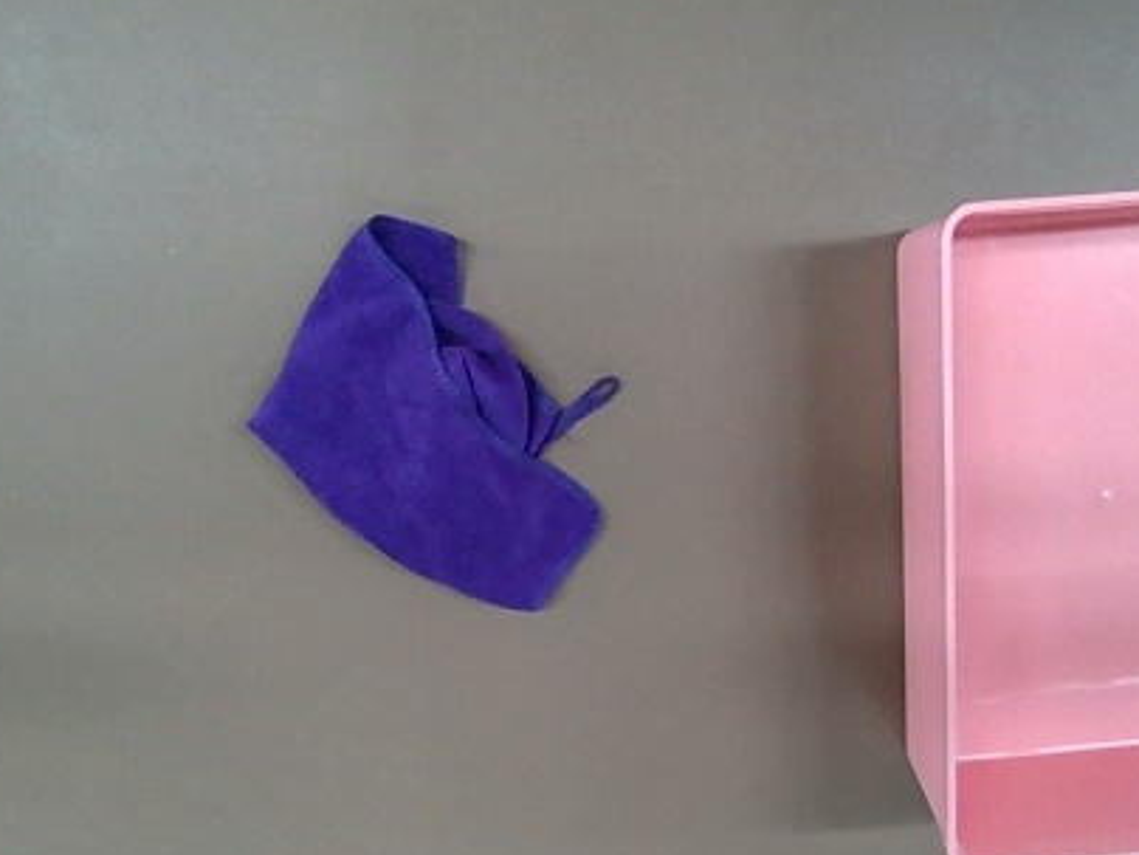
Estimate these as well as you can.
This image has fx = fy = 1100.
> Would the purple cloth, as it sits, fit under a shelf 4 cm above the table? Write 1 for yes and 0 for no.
1
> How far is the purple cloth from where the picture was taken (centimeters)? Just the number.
55.8
